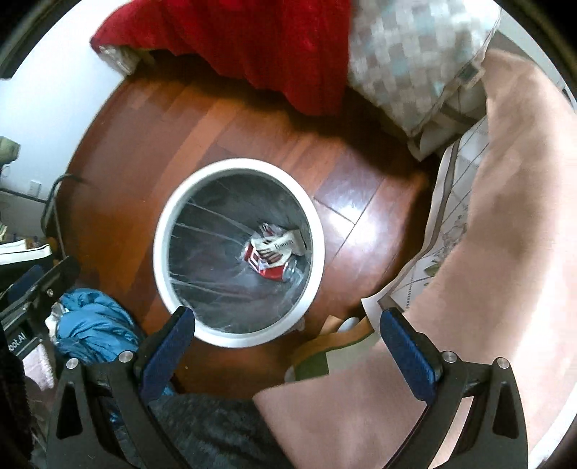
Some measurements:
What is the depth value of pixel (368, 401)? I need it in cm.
13.3 cm

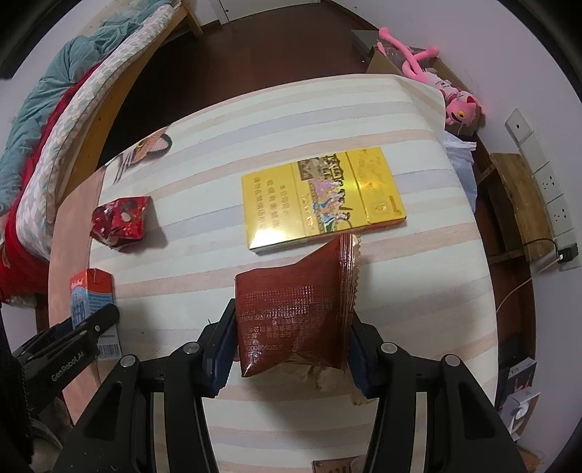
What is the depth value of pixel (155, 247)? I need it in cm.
15.8 cm

